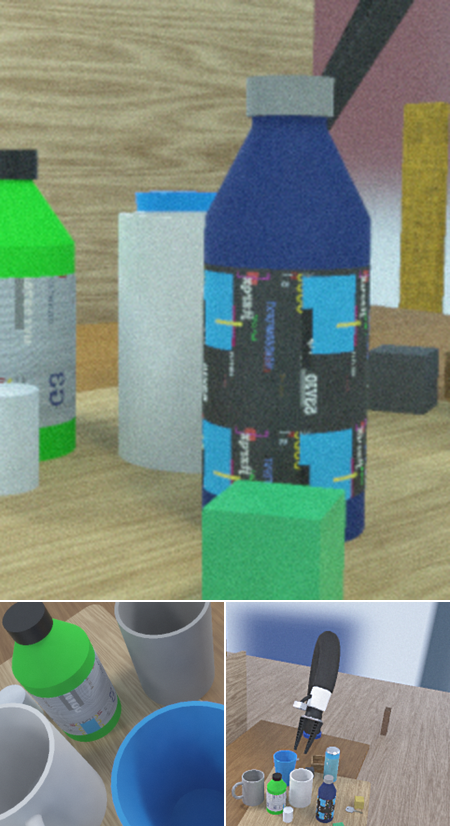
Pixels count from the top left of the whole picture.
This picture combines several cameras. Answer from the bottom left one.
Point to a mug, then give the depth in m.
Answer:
(10, 771), 0.289 m

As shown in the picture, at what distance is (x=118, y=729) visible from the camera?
326 millimetres

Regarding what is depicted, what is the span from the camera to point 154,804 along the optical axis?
23.5 centimetres

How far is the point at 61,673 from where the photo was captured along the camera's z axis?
247 mm

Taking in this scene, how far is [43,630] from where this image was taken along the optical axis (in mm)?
231

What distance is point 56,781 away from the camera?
21.1cm

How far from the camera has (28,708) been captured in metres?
0.23

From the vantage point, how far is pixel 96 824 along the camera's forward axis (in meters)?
0.28

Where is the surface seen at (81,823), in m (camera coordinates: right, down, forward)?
(-0.022, 0.080, 0.259)

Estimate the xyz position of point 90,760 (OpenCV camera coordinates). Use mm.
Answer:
(-19, 42, 318)

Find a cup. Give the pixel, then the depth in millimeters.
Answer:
[197, 779], 261 millimeters

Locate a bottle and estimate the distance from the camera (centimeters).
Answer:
[61, 671], 24.7 centimeters

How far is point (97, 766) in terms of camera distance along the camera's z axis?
0.31 meters
